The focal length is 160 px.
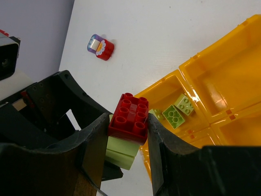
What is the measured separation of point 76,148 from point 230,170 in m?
0.06

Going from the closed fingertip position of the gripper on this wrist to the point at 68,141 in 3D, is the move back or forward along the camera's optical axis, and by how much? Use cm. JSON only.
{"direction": "back", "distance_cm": 6.7}

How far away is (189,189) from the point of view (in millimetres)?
41

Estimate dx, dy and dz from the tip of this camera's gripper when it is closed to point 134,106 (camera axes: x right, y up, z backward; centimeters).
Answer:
(0.6, 0.9, -1.4)

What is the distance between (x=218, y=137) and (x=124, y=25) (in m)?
0.42

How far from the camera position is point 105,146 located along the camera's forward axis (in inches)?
4.92

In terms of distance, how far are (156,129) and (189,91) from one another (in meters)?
0.21

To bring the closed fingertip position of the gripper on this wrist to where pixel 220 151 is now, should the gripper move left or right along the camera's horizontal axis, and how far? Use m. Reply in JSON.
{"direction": "right", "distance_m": 0.023}

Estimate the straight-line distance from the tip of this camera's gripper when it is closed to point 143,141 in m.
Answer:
0.03

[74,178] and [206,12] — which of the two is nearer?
[74,178]

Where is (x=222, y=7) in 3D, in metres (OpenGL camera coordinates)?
(0.193, 0.194, -0.343)

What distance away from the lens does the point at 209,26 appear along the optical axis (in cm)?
35.4

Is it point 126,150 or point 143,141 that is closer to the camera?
point 143,141

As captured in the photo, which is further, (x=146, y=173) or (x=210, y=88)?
(x=146, y=173)

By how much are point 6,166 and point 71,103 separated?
17.7 cm

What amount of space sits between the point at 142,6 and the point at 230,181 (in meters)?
0.53

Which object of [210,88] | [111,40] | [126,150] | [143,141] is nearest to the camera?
[143,141]

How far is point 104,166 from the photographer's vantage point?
14.6 cm

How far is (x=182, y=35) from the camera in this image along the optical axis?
39.0 cm

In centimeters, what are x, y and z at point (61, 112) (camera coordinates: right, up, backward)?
(-9.0, -1.9, -20.0)

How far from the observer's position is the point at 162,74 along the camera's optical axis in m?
0.41

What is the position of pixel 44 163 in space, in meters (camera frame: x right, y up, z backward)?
(-0.026, -0.019, -0.047)

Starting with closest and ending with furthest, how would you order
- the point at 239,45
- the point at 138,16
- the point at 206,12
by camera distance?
1. the point at 239,45
2. the point at 206,12
3. the point at 138,16

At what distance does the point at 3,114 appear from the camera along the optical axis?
0.422 ft

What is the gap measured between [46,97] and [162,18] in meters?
0.37

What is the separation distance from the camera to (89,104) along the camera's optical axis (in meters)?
0.20

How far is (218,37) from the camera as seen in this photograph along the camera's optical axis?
34.1cm
